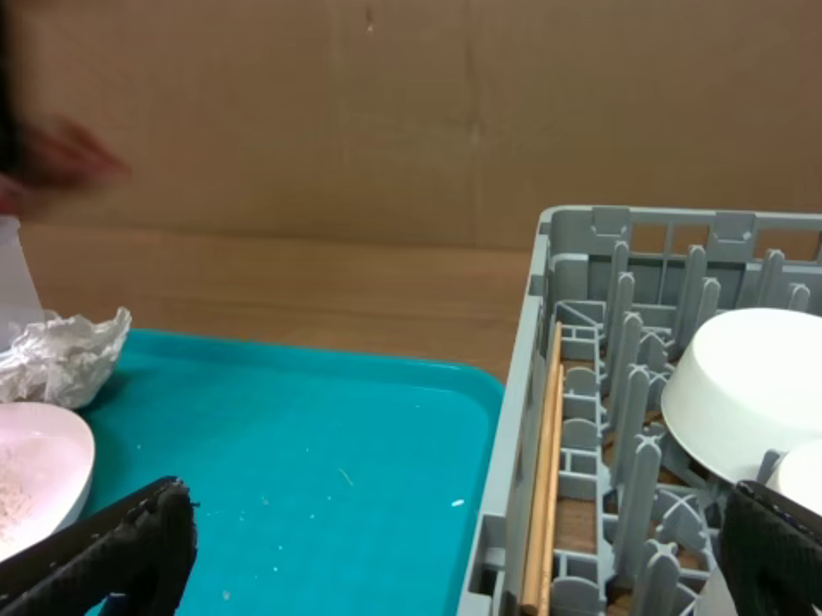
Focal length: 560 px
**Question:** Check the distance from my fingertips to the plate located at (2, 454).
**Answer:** ~37.8 centimetres

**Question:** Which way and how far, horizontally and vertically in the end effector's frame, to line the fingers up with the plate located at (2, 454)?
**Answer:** 28.3 centimetres to the left, 15.5 centimetres down

